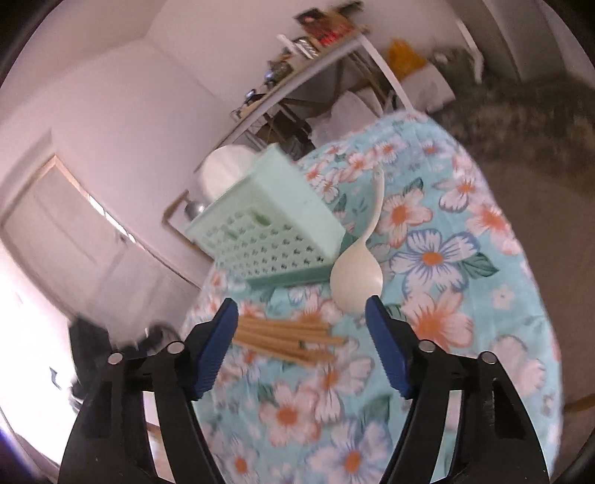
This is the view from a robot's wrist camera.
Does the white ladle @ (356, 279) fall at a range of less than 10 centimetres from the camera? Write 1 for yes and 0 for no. 0
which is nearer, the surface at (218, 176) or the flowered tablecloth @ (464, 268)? The flowered tablecloth @ (464, 268).
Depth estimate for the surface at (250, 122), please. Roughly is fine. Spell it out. Ninety-six centimetres.
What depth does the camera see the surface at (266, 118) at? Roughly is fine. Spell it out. One hundred sixty-four centimetres.
